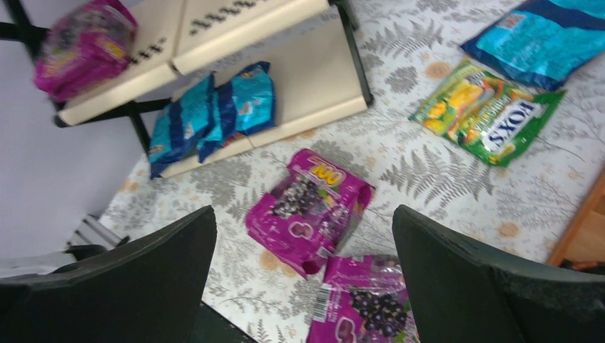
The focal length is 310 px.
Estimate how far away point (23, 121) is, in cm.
59.1
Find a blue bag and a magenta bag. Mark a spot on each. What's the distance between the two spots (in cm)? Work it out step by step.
Blue bag: at (545, 39), depth ≈ 43.4 cm
Magenta bag: at (301, 217), depth ≈ 44.3 cm
Offset across the image ≈ 43.0 cm
Depth offset = 44.3 - 43.4 = 0.9 cm
Distance = √(offset across the image² + depth offset²) = √(43.0² + 0.9²) = 43.0 cm
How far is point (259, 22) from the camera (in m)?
0.393
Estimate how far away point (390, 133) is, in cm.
51.5
